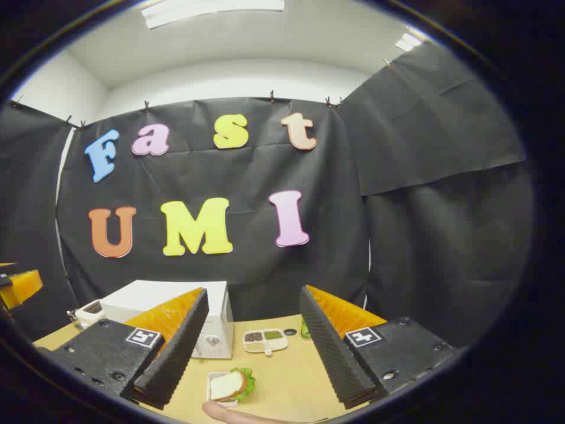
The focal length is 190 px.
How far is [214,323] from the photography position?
40.3 centimetres

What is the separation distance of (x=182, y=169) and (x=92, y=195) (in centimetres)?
55.4

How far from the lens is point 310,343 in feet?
1.722

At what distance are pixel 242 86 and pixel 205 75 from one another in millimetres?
330

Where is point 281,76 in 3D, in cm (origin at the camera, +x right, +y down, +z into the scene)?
(6.3, -125.0, 116.7)

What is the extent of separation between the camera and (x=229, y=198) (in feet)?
2.870

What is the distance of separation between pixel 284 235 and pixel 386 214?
516 mm

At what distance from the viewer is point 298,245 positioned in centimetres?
88.9

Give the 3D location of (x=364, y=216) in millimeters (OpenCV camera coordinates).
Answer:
(442, 24, 941)

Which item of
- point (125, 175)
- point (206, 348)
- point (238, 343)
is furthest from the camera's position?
point (125, 175)

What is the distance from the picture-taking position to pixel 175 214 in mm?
799

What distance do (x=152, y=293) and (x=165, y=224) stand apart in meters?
0.414

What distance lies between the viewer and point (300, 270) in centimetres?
87.2

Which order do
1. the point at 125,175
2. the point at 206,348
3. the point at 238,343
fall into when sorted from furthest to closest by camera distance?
the point at 125,175 > the point at 238,343 > the point at 206,348

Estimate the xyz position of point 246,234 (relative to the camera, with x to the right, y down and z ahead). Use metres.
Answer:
(-0.164, 0.117, 0.859)

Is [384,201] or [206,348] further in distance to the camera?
[384,201]

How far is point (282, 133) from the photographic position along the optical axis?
96.7 cm

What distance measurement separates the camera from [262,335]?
578mm

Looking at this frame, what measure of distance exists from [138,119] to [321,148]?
109.8cm

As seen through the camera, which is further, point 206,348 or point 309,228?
point 309,228

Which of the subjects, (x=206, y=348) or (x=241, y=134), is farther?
(x=241, y=134)

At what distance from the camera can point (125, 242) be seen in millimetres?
686

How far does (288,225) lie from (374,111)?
0.824 metres
